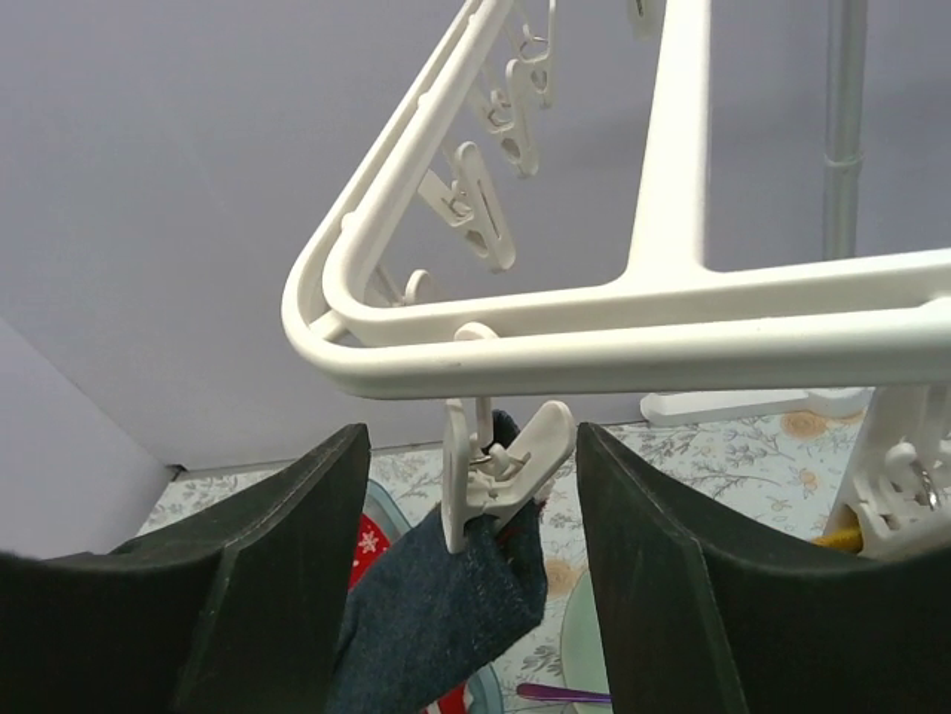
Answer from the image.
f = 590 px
Input: In 3D, how far are the fingertips from the green plate seen at (583, 655)? Tell me briefly.
Output: Around 39.4 centimeters, I'd say.
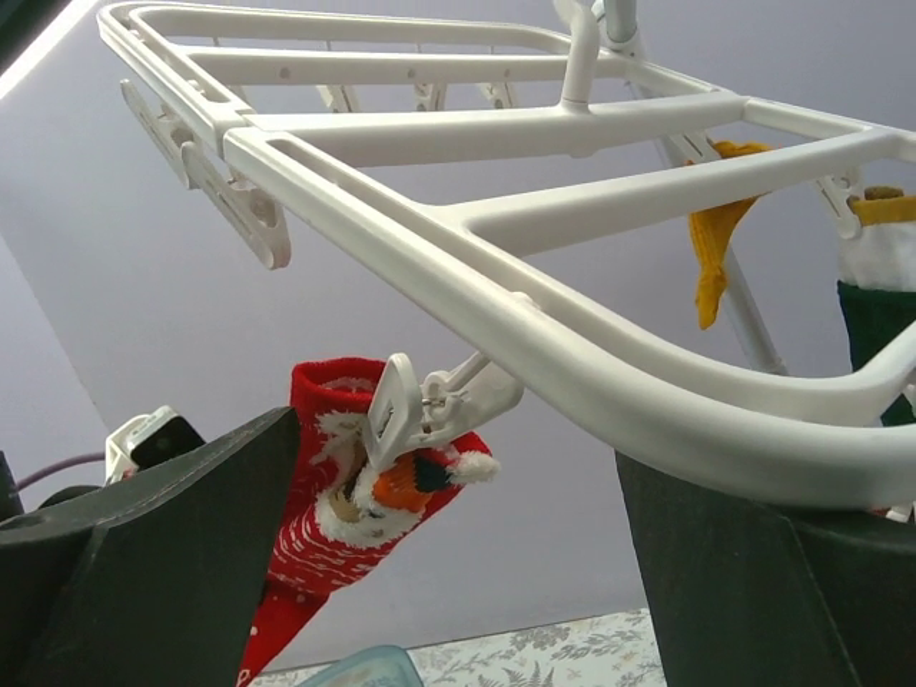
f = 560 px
Input: In 3D, how far are the fingertips from the dangling white clip seen at (434, 415)? Tell me briefly.
Output: Around 0.6 centimeters, I'd say.
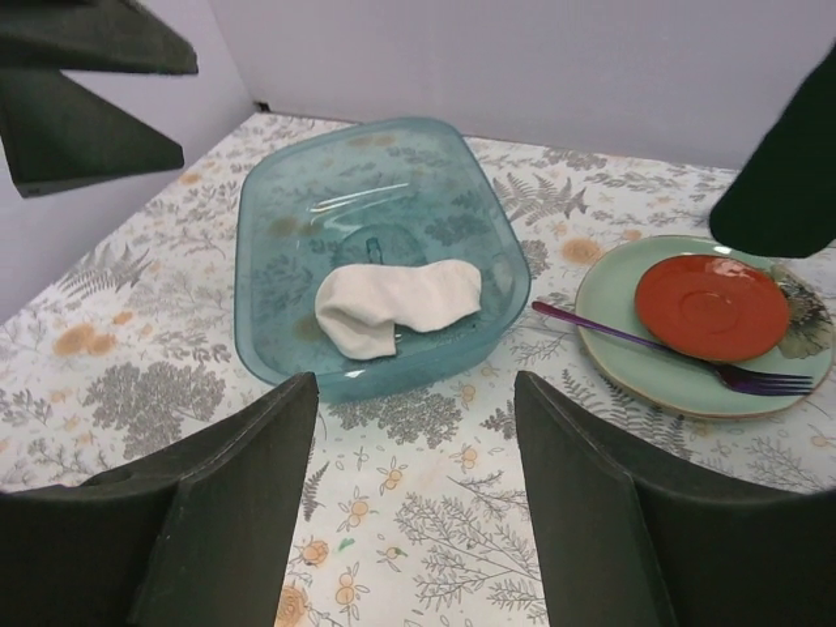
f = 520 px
Input: In 3D, how far are the fingertips from the green plate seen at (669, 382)? Tell me briefly.
Output: Around 32.7 centimeters, I'd say.
